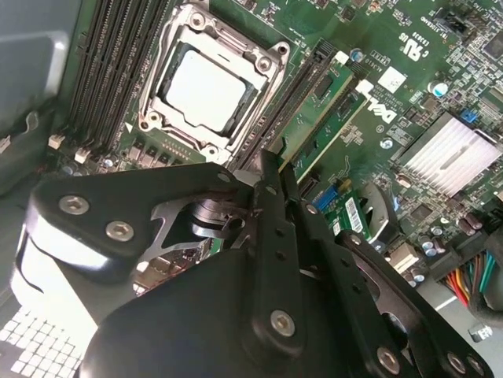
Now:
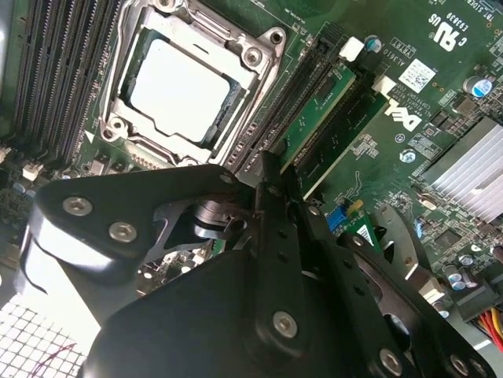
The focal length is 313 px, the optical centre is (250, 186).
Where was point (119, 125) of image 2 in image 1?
[155, 118]
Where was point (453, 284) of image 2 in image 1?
[426, 251]
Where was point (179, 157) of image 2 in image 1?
[203, 144]
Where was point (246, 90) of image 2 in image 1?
[258, 90]
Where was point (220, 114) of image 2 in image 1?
[237, 109]
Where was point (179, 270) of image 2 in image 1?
hidden
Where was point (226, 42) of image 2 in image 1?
[244, 52]
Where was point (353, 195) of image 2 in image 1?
[343, 176]
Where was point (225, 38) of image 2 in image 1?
[243, 50]
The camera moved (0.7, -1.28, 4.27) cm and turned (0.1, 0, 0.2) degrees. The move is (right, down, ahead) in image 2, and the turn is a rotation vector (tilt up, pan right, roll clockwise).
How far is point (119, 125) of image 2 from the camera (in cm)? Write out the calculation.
In image 1: (155, 118)
Lens distortion: small
Without the rotation = (155, 118) rotated by (-0.1, 0, -0.2) degrees = (155, 119)
Shift in x = 155 − 119 = 36 px
Pixels from centre = 155 − 250 = -95 px
Depth = (focal length × move right − pixels from centre × move ahead) ÷ shift = (313 × 0.7 − (-95) × 4.27) ÷ 36 = (219.1 − (-405.65)) ÷ 36 = 624.75 ÷ 36 = 17.4 cm
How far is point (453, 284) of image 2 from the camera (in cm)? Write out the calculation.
In image 1: (426, 251)
Lens distortion: small
Without the rotation = (426, 251) rotated by (-0.1, 0, -0.2) degrees = (426, 251)
Shift in y = 251 − 284 = -33 px
Pixels from centre = 251 − 186 = 65 px
Depth = (focal length × move down − pixels from centre × move ahead) ÷ shift = (313 × (-1.28) − 65 × 4.27) ÷ (-33) = (-400.64 − 277.55) ÷ (-33) = -678.19 ÷ (-33) = 20.6 cm
